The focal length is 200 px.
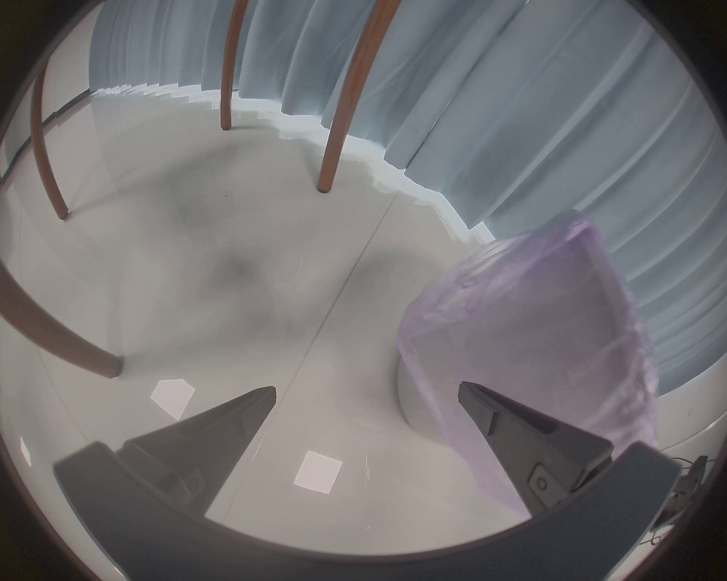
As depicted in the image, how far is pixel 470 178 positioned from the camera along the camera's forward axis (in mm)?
424

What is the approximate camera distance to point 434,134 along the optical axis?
351 mm

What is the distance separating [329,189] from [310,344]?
286 millimetres

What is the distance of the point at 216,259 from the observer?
0.221 m

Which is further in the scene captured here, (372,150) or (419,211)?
(372,150)

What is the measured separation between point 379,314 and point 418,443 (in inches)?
7.49

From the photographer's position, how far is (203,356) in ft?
0.565

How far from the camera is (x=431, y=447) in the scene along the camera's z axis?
0.219 meters

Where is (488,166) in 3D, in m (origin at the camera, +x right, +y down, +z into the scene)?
(0.302, -0.299, 0.373)

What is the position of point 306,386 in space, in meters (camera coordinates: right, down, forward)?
(-0.064, 0.108, 0.204)

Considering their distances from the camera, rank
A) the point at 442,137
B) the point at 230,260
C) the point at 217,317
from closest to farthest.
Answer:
the point at 217,317
the point at 230,260
the point at 442,137

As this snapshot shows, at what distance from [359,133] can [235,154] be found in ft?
1.061

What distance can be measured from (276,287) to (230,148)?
36.3cm

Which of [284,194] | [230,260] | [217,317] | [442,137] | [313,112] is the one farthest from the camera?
[313,112]

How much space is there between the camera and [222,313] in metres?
0.200

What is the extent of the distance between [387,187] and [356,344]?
389 millimetres

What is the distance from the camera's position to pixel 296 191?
325 mm

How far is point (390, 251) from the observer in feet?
1.137

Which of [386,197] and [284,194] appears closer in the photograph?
[284,194]

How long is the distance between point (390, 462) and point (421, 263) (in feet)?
1.068

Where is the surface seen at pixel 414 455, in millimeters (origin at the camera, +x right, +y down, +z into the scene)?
(67, 219, 206)

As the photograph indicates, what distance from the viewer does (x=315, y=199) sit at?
336mm

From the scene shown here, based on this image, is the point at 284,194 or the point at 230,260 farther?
the point at 284,194
